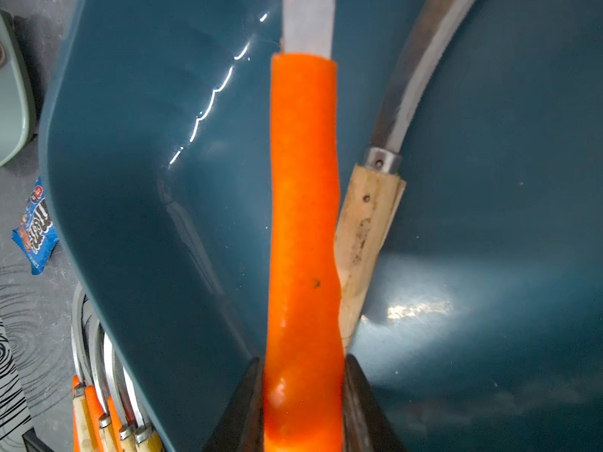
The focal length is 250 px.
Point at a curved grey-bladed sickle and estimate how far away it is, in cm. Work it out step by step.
Position in the image: (441, 16)
Opposite edges: (397, 60), (430, 76)
Span in pixels = sqrt((430 - 397)**2 + (76 - 60)**2) = 37 px
Real span ~ 1.4 cm
Distance from the camera = focal length * real span / span in pixels = 250 * 1.4 / 37 = 9.5 cm
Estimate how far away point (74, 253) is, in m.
0.137
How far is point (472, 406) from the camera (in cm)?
12.3
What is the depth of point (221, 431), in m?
0.058
